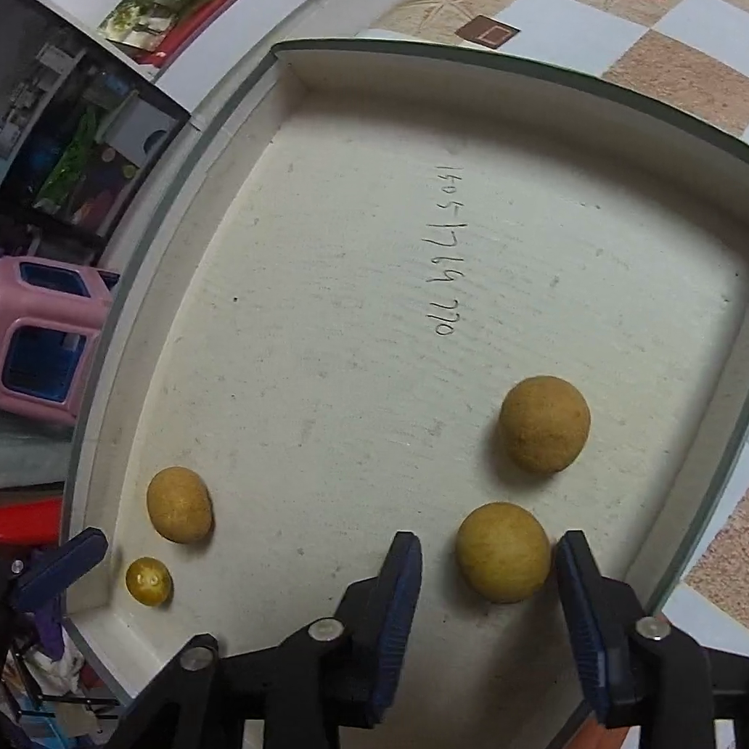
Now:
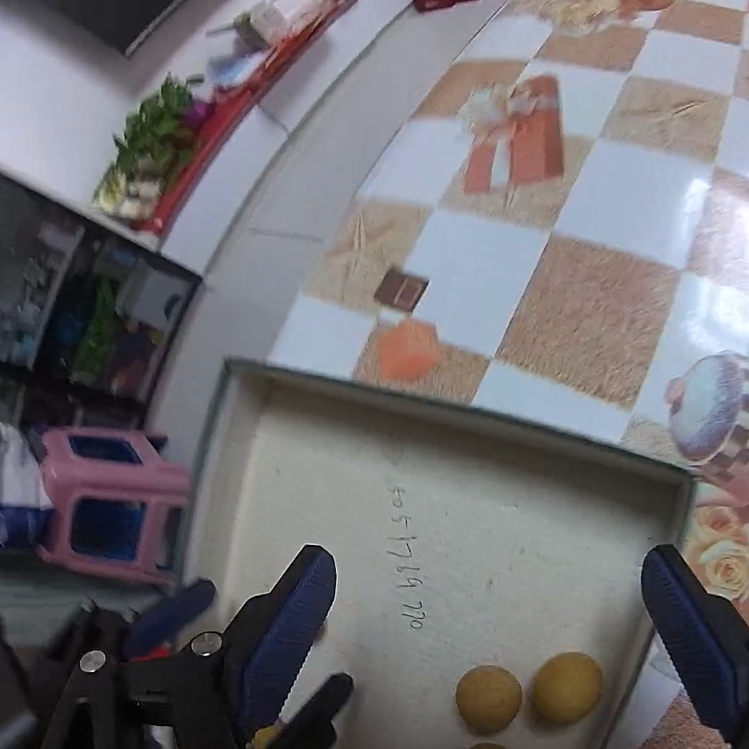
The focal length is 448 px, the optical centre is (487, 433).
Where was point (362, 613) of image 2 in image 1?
[366, 316]
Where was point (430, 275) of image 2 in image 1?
[521, 27]
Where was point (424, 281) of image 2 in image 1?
[514, 29]
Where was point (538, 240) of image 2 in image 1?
[637, 30]
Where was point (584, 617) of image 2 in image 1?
[667, 342]
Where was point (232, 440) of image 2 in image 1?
[248, 131]
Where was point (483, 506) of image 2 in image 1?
[560, 201]
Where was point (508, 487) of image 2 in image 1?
[592, 188]
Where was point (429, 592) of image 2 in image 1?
[471, 288]
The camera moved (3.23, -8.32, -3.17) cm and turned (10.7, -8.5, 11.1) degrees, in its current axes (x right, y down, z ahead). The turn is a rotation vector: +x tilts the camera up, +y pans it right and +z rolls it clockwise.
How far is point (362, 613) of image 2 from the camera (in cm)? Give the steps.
Same point in image 1: (366, 316)
Lens distortion: too large to triangulate
Depth: about 17.8 cm
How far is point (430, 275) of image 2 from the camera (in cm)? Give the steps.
Same point in image 1: (521, 27)
Lens distortion: too large to triangulate
Depth: about 20.3 cm
